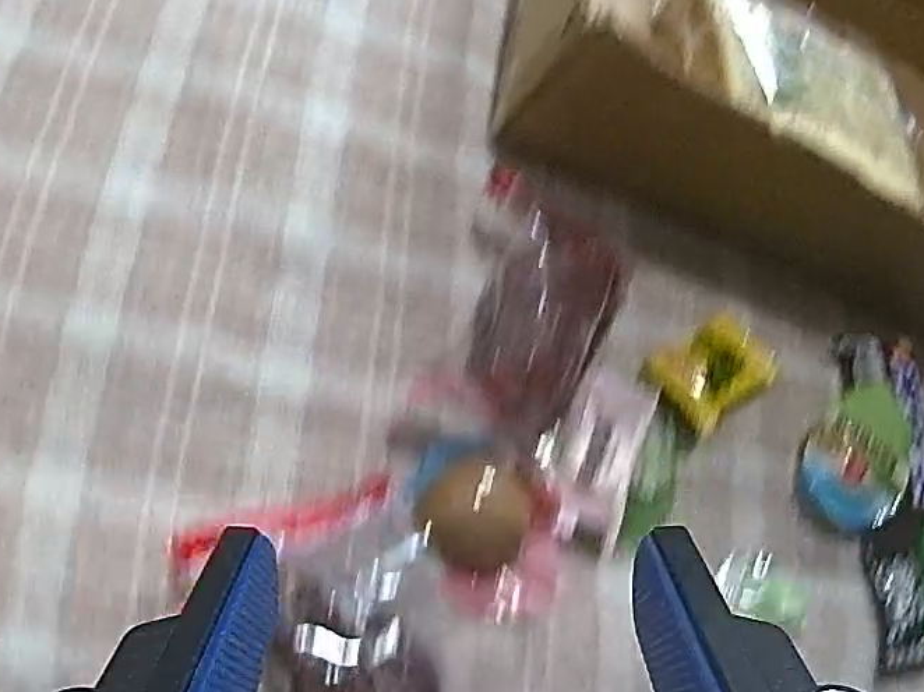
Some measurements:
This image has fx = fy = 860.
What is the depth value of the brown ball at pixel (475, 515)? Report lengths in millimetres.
202 millimetres

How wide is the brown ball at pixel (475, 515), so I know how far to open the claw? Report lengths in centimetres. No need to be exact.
3 centimetres

